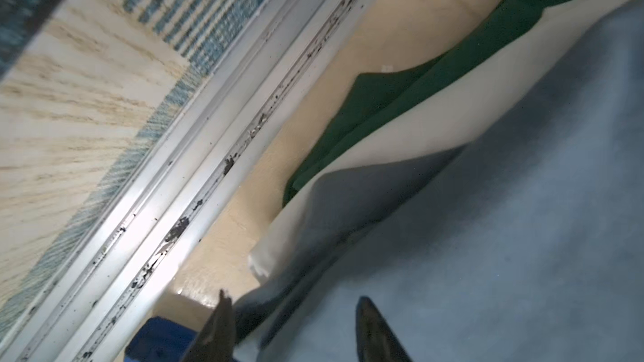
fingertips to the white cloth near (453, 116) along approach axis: 7.2 centimetres.
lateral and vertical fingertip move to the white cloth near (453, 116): 7.8 centimetres right; 3.1 centimetres up.
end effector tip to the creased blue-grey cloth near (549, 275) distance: 10.1 centimetres.
